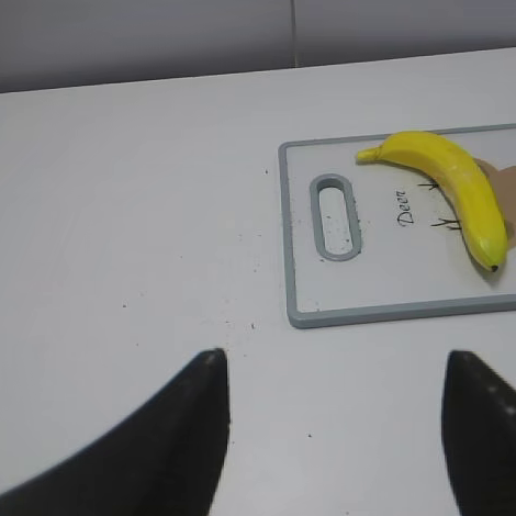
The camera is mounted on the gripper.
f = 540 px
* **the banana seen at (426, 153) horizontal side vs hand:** right
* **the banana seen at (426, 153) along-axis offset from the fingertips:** 15 inches
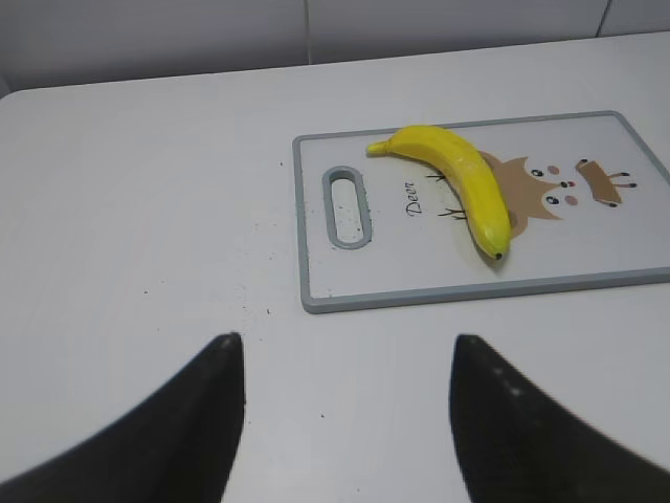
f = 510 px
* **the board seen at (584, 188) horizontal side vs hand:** right
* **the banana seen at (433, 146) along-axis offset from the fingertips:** 15 inches
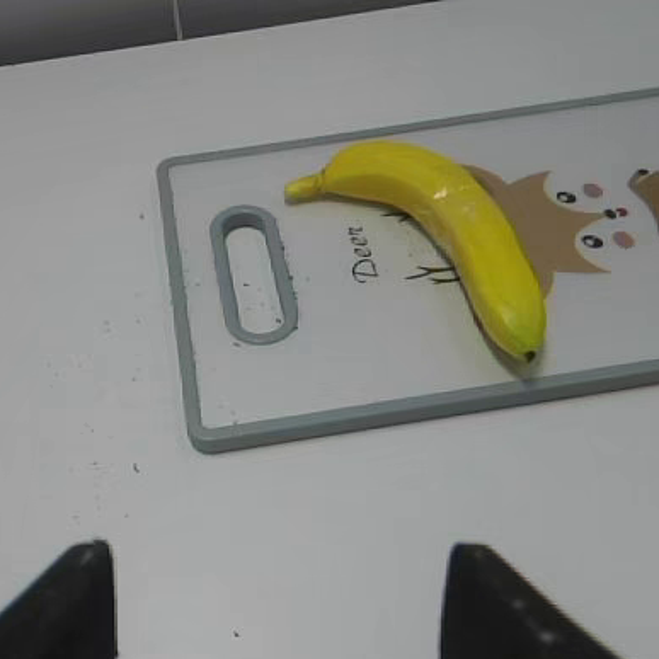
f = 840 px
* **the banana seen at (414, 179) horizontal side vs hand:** right
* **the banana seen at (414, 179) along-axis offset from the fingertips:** 15 inches
